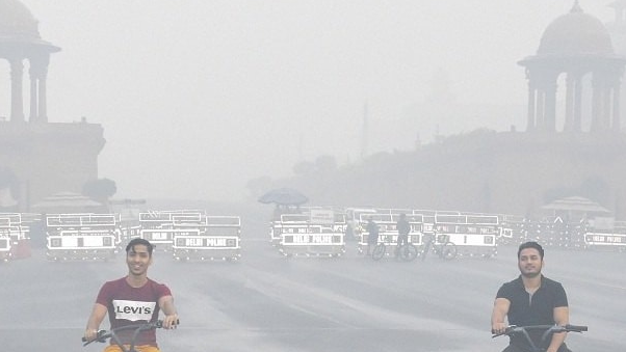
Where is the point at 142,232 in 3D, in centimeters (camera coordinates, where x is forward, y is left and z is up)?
(5455, 648, -214)

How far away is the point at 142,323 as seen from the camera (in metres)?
10.4

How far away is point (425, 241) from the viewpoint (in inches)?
2163

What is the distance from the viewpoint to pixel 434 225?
60.0 meters

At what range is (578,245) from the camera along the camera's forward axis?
2781 inches

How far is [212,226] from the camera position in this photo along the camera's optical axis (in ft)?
165

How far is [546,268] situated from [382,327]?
23674 mm

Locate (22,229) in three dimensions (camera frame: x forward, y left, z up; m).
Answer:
(59.97, 12.17, -2.27)

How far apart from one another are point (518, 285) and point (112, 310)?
3060mm

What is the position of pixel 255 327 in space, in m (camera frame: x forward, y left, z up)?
(25.23, 1.02, -2.69)

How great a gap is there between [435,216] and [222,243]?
16776 millimetres

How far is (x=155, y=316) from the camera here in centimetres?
1048

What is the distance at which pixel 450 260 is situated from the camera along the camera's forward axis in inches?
2134

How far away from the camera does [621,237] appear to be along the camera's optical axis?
6967 centimetres

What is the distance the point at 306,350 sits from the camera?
21.3 meters
